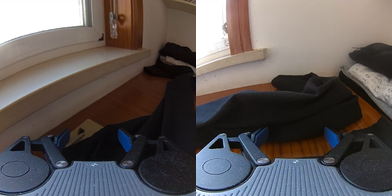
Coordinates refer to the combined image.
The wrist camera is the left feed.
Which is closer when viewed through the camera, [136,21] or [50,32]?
[50,32]

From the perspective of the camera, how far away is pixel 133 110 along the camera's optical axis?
0.833ft

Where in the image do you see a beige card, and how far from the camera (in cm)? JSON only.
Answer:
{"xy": [85, 128], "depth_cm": 21.1}

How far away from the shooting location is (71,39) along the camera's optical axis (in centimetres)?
25.7

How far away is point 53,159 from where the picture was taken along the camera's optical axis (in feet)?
0.193

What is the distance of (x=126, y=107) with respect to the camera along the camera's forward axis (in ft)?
0.859

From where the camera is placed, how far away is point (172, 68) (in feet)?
1.607

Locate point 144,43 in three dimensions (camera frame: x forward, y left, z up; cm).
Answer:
(37.8, -18.2, 21.4)

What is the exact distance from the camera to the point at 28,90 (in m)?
0.120

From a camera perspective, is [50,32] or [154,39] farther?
[154,39]

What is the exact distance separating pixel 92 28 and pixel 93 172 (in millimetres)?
345

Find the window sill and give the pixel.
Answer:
(61,78)

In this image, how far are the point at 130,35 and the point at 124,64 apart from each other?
120 millimetres

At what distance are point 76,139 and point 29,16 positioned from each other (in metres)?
0.291

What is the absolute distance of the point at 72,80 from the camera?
6.03 inches

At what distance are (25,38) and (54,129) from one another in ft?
0.653

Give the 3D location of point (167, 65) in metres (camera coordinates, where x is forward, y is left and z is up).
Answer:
(0.505, -0.377, 0.178)

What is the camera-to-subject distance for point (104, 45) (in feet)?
1.150

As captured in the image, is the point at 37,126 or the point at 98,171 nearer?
the point at 98,171
